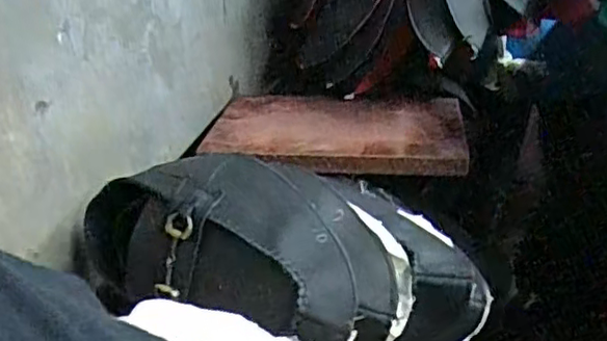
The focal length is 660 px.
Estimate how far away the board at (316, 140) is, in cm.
74.0
